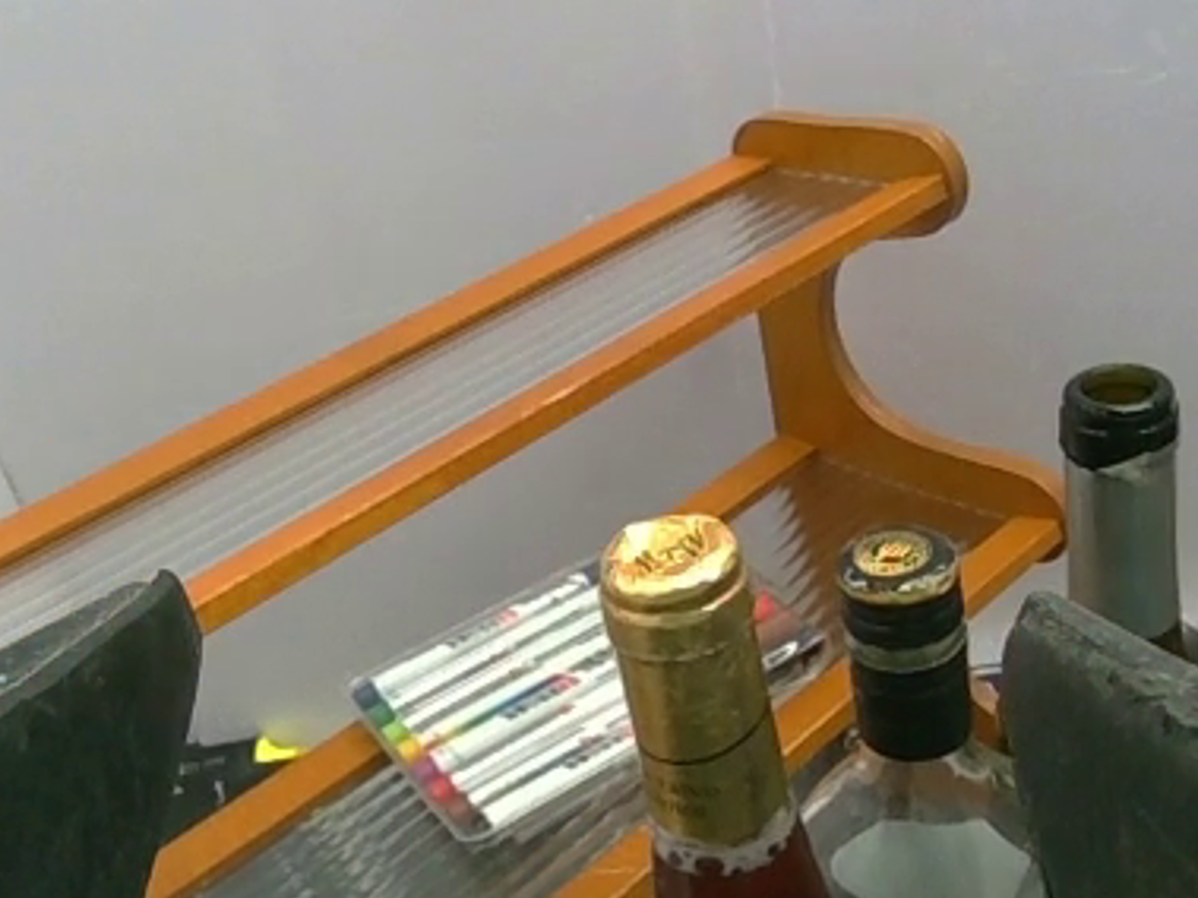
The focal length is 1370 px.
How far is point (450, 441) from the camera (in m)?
0.391
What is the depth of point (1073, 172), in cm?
61.1
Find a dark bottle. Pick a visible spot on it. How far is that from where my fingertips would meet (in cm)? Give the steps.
Where the fingertips would meet: pixel (588, 619), depth ≈ 14.9 cm
Dark bottle: pixel (1123, 418), depth ≈ 33.2 cm
Ahead = object depth − fingertip depth = 33.2 − 14.9 = 18.3 cm
Right of the fingertips ≈ 12.7 cm
Down from the fingertips ≈ -2.7 cm
Distance = √(ahead² + right² + down²) = √(18.3² + 12.7² + (-2.7)²) = 22.4 cm
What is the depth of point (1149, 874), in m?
0.110
